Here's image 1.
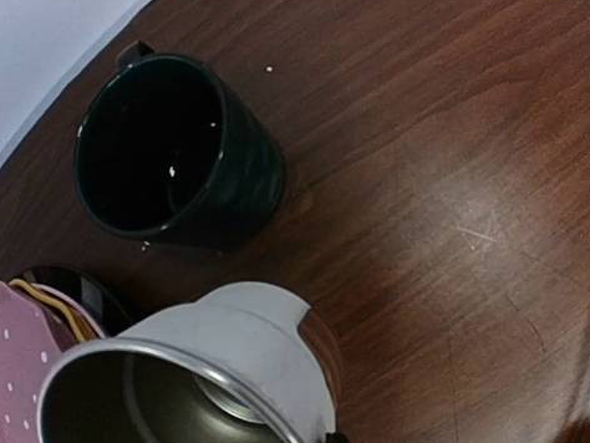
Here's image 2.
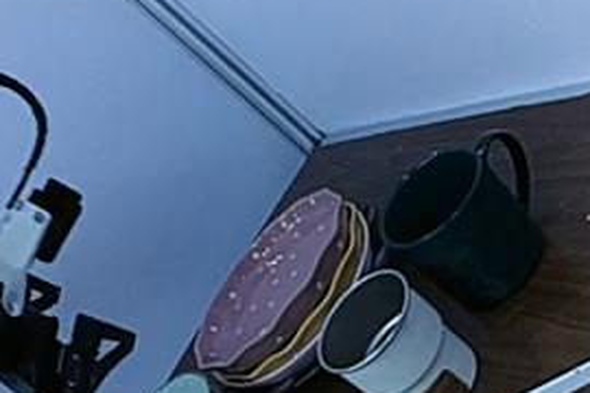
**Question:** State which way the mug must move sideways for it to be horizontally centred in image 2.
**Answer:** left

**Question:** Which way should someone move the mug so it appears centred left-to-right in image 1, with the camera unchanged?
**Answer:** right

